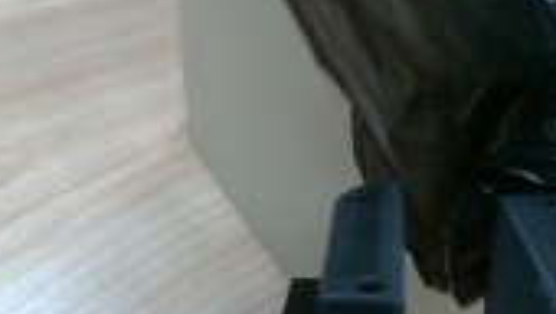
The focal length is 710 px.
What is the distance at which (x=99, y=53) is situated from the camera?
265 mm

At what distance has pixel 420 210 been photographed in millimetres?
103

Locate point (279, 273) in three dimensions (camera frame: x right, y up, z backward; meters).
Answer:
(0.001, -0.035, -0.215)

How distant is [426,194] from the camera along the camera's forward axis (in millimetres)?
98

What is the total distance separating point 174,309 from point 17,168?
0.07m

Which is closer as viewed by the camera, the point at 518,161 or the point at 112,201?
the point at 518,161

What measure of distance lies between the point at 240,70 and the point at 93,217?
0.07 m

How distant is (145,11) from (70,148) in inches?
2.79

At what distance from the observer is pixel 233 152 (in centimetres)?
21.0

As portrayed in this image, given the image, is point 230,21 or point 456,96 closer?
point 456,96

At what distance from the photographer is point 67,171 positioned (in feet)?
0.76

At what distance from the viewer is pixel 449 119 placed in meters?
0.09

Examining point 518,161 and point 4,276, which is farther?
point 4,276

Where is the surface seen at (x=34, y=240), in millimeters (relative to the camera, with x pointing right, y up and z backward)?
(-69, -25, -215)

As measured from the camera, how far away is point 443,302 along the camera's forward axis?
0.476ft

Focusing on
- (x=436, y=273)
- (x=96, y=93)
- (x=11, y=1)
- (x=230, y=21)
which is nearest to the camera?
(x=436, y=273)

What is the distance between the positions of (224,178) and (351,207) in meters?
0.13

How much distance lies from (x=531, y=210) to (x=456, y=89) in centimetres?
1.9

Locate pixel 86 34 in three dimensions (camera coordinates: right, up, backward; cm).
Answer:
(-6.7, 4.3, -27.0)

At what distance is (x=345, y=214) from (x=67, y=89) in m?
0.18

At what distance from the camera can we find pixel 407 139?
9.7cm

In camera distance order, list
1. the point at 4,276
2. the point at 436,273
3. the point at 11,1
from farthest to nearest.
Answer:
the point at 11,1, the point at 4,276, the point at 436,273

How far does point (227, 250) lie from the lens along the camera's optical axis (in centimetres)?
21.8
